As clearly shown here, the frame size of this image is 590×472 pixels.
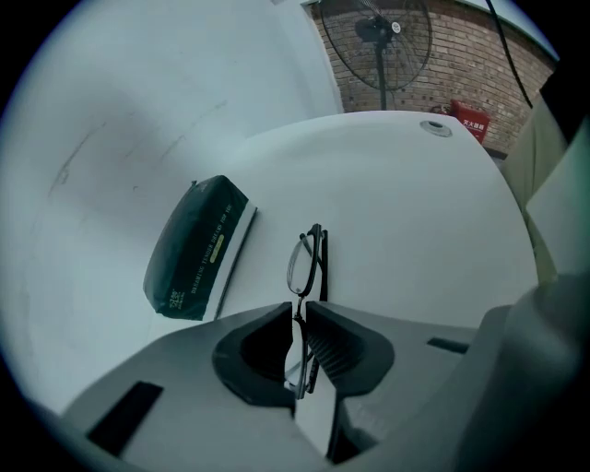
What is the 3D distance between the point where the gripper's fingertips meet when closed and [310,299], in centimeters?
2.0

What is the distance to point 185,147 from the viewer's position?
24.8 cm

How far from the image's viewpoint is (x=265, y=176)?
230mm

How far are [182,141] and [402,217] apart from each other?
444 mm

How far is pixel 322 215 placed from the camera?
0.154 meters

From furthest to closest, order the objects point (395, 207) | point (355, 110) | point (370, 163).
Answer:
point (355, 110) → point (370, 163) → point (395, 207)

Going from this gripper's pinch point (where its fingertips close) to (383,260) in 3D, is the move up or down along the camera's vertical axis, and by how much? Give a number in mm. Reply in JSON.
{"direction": "up", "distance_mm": 30}

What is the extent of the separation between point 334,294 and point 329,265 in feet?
0.087

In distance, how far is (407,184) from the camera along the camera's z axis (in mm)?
130

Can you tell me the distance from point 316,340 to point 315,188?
164mm

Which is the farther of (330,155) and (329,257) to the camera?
(330,155)

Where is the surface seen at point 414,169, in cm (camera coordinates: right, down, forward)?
(14.9, -8.3, 13.5)

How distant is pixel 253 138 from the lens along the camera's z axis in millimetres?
360

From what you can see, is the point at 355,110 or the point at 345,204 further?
the point at 355,110

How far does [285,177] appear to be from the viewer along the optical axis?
8.20 inches

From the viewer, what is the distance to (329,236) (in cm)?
13.9

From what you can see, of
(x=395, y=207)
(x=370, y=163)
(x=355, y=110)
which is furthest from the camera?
(x=355, y=110)

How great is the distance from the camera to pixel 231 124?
0.341 meters

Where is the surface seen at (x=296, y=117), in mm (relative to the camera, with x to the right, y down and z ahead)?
(1, -658, 644)

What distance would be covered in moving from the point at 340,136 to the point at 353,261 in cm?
21.6

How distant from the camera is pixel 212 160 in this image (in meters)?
0.314

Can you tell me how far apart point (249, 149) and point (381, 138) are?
12.06 inches

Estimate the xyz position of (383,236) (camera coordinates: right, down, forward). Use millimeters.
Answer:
(83, 2, 120)

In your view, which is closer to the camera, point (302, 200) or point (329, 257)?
point (329, 257)

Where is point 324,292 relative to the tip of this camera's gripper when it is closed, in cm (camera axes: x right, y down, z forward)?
(1.7, -0.1, 0.8)

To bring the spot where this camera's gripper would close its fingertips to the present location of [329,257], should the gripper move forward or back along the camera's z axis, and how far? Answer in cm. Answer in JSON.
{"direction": "forward", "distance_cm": 2.0}

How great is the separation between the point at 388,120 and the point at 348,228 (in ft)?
0.805
